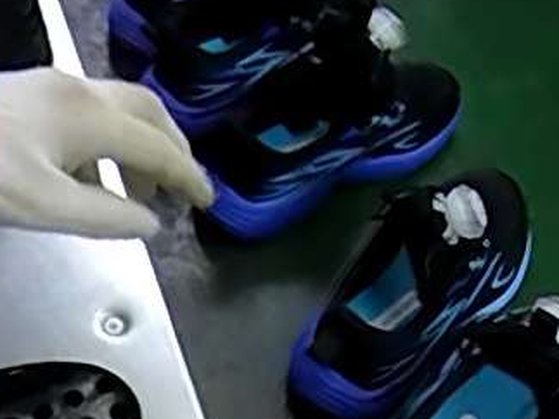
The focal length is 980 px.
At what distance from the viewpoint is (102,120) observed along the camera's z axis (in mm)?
428

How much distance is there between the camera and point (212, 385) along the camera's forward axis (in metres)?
0.58

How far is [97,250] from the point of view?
0.62 meters

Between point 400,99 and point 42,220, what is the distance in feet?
0.98

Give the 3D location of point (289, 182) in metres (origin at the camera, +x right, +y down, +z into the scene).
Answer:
(0.006, -0.017, 0.622)

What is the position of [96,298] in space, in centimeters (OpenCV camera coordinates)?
(-11.2, 5.4, 59.4)

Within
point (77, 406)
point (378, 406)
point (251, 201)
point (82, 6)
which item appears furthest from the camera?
point (82, 6)

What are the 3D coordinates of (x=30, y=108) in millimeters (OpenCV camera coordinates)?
(-106, -43, 416)

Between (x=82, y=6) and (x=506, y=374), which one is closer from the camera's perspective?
(x=506, y=374)

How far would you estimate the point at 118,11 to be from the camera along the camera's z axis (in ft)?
2.49

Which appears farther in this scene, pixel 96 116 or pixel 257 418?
pixel 257 418

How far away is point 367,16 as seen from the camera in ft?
2.04

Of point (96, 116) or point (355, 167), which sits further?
point (355, 167)

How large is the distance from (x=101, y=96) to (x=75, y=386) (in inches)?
5.12

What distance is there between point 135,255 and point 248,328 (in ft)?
0.28

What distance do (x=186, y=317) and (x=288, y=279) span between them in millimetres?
74

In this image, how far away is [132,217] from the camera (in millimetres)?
434

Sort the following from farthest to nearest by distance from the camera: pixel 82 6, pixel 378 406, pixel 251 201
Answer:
pixel 82 6 → pixel 251 201 → pixel 378 406

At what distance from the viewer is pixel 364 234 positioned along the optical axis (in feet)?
2.00

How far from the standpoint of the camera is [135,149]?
1.428 feet

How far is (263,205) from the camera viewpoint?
631 millimetres

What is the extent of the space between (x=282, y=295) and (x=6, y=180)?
27.3cm

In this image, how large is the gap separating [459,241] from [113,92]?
0.735ft
